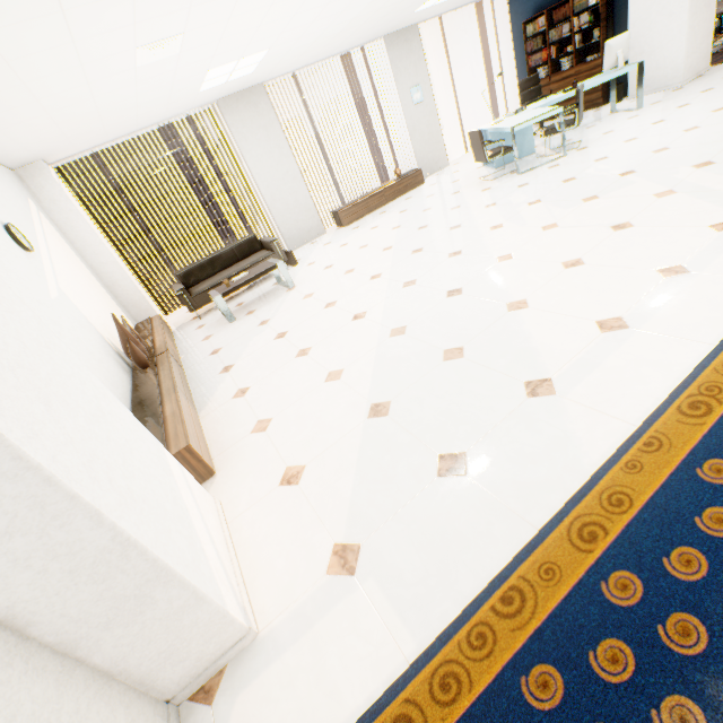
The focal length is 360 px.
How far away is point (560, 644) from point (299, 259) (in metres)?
7.08

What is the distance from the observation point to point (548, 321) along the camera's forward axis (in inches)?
107

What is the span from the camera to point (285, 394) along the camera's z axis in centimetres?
328

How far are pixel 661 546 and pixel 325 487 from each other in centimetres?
160

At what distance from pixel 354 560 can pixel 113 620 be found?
0.98 meters

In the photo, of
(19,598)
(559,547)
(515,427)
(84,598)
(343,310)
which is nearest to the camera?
(19,598)

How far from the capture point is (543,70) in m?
8.84

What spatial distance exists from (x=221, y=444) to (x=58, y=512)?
76.7 inches

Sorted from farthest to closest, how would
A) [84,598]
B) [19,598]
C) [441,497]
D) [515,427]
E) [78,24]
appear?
[78,24] → [515,427] → [441,497] → [84,598] → [19,598]

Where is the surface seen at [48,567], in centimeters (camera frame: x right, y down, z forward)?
(-98, 65, 113)

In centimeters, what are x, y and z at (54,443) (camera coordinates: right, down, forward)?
(-100, 27, 118)

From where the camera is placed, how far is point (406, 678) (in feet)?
4.36

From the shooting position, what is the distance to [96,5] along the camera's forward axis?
2555 millimetres

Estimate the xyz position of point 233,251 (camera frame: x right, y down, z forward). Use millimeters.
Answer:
(-2459, -2113, 6934)

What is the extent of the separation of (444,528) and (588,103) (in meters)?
10.8

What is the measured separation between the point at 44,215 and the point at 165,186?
2293 inches

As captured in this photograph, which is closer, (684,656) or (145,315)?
(684,656)

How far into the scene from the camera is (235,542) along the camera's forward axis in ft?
7.02

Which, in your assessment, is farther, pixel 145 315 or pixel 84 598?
pixel 145 315

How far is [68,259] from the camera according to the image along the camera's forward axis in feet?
16.3

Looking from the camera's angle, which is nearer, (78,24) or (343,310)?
(78,24)

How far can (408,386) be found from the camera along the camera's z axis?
2.71 meters

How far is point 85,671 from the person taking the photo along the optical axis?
1268 millimetres
